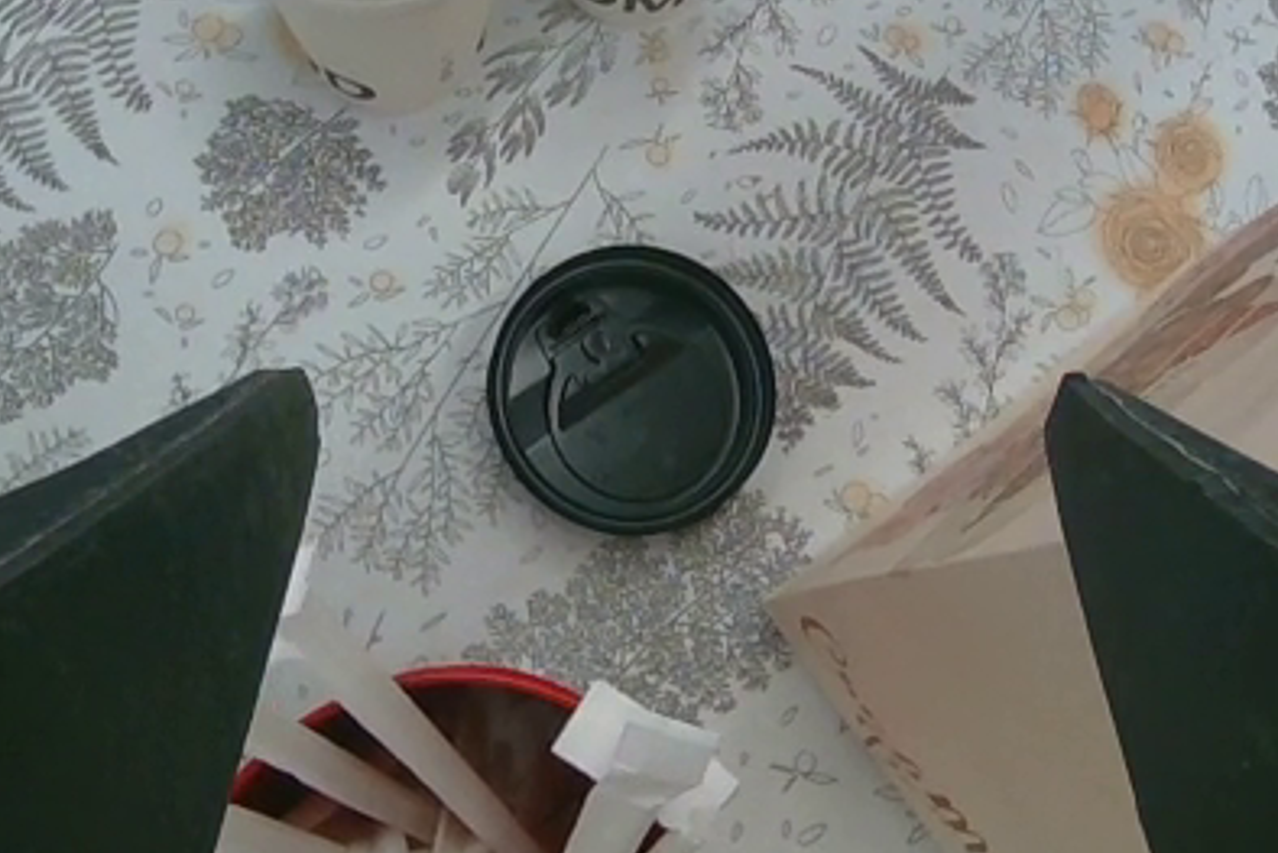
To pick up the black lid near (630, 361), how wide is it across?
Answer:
About 3.6 inches
